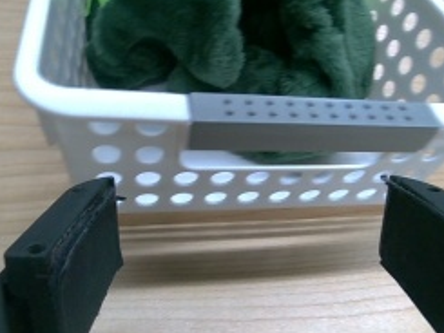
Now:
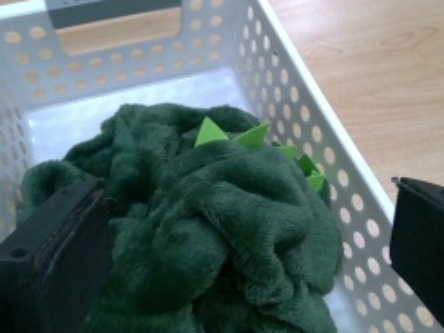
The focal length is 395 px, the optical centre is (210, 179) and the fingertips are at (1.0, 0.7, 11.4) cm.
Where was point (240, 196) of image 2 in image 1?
out of view
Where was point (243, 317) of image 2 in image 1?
[273, 79]
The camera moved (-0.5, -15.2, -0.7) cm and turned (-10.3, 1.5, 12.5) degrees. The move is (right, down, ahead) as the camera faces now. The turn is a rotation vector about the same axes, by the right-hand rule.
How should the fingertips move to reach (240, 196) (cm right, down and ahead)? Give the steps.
Match in image 1: out of view, so can't triangulate
Estimated depth ≈ 14.6 cm
Right of the camera = (x − centre x) × depth / focal length = (240 − 210) × 14.6 / 395 = 1.1 cm
Down from the camera = (y − centre y) × depth / focal length = (196 − 179) × 14.6 / 395 = 0.6 cm
From the fingertips = (right, down, depth) − fingertips = (1.1, 0.6, 14.6) − (1.0, 0.7, 11.4) = (0.1, -0.1, 3.2) cm
Between the fingers? no
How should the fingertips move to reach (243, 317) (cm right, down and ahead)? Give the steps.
Match in image 1: (273, 79)
Lens distortion: small
With the camera's turn undone = (273, 79) rotated by (10.3, -1.5, -12.5) degrees = (234, -11)
Shift in y = -11 − 317 = -328 px
Pixels from centre = -11 − 179 = -190 px
Depth = (focal length × move down − pixels from centre × move ahead) / shift = (395 × (-15.2) − (-190) × (-0.7)) / (-328) = (-6004 − 133) / (-328) = -6137 / (-328) = 18.7 cm
Right of the camera = (x − centre x) × depth / focal length = (243 − 210) × 18.7 / 395 = 1.6 cm
Down from the camera = (y − centre y) × depth / focal length = (317 − 179) × 18.7 / 395 = 6.5 cm
From the fingertips = (right, down, depth) − fingertips = (1.6, 6.5, 18.7) − (1.0, 0.7, 11.4) = (0.6, 5.8, 7.3) cm
Between the fingers? no
